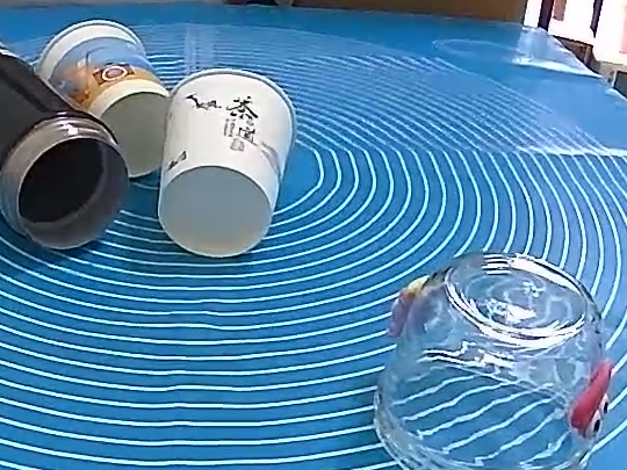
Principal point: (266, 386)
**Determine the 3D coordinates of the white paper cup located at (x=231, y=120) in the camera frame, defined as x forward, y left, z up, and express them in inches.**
[15.4, 0.5, 4.1]

